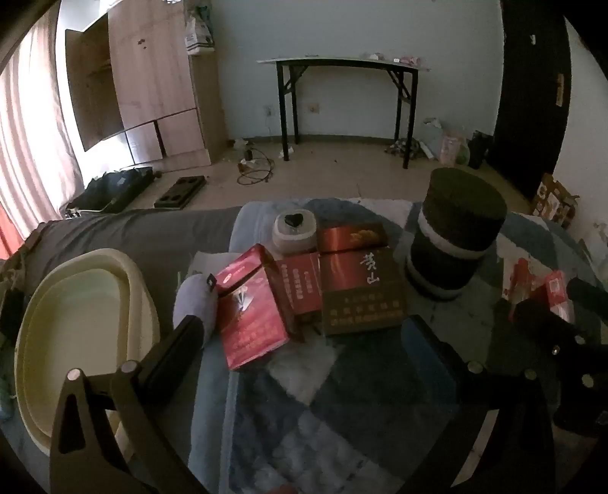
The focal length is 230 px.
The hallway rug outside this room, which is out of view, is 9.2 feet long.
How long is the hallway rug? The hallway rug is 9.2 feet long.
Please report the distance between the lens and the point located at column 294, row 234. Use metres. Digits only. 0.226
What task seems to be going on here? It looks like a gripper is about to pick up or sort the small items on the bed.
Could you check if the point located at column 453, row 235 is closer to the camera than 0.2 meters? Reply YES or NO. YES.
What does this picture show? It shows a room seen from above a bed, with a pale basin, red boxes and packets, and a dark cylinder with pale bands on the bedding, and a table and wardrobe behind.
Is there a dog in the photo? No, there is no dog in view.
